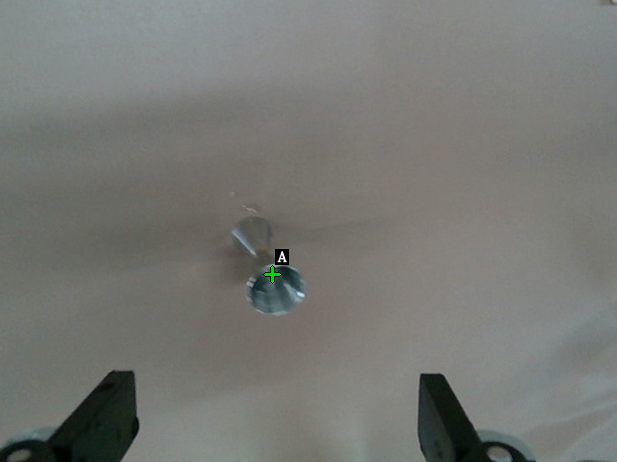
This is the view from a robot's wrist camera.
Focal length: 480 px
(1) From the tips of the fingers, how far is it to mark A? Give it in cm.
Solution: 24.9 cm.
